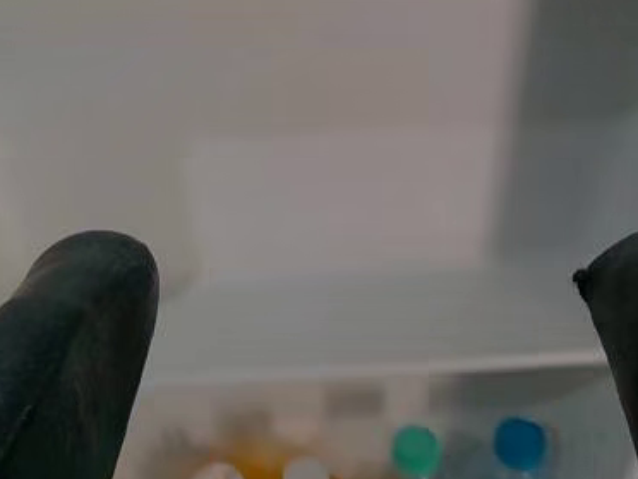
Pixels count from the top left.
**Question:** How far back from the lens is the green-capped bottle near (414, 469)? In cm, please.
**Answer:** 43.0 centimetres

**Question:** I'm trying to figure out if the point at (597, 299) or the point at (12, 455) is closer to the camera. Which?
**Answer:** The point at (12, 455)

**Question:** between the point at (198, 261) and the point at (62, 428) which is further from camera
**Answer:** The point at (198, 261)

**Question:** Report the depth value at the point at (597, 277). In cm, please.
**Answer:** 10.2 centimetres

**Question:** The point at (511, 418) is it farther from camera than the point at (102, 309)? Write 1 for yes and 0 for no.
**Answer:** 1

**Question:** Quick check: how far is the green-capped bottle near (414, 469) from the point at (12, 455)? In cm, please.
**Answer:** 40.1 centimetres

